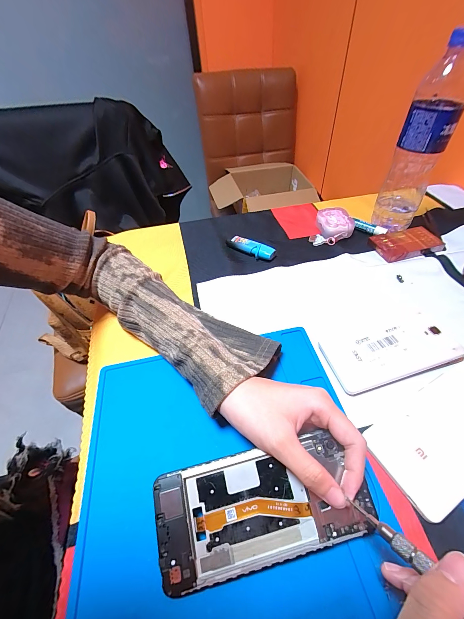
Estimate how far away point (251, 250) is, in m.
0.397
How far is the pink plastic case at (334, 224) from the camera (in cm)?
43.2
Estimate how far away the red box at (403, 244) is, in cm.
40.6
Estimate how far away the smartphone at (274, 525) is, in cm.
18.2
